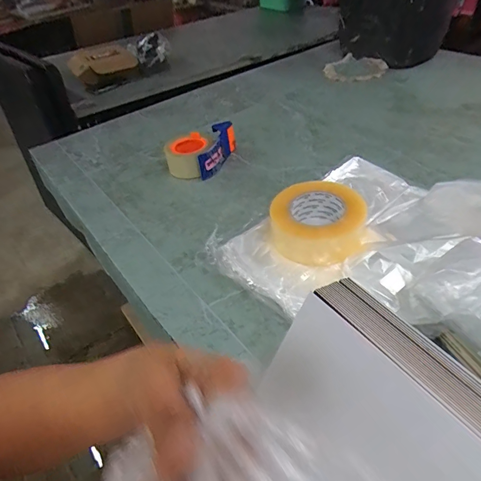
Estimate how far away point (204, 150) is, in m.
0.719
